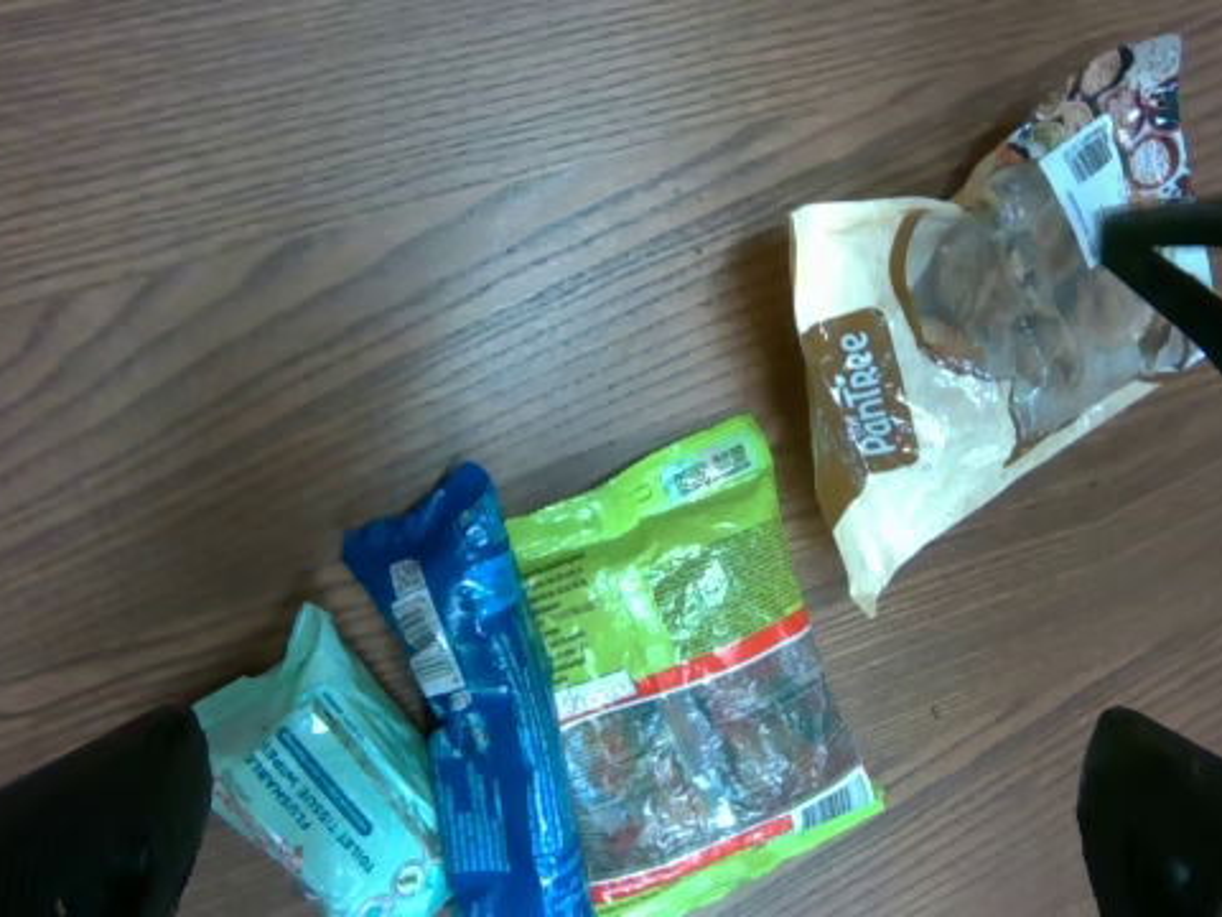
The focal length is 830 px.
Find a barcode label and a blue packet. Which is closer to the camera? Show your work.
Barcode label: at (711, 469), depth ≈ 33.1 cm
Blue packet: at (428, 559), depth ≈ 28.2 cm
Comparison: 28.2 < 33.1
Answer: blue packet
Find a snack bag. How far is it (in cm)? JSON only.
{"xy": [319, 790], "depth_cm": 28.1}
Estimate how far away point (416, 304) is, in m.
0.306
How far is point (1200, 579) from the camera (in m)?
0.405
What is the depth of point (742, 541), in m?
0.329
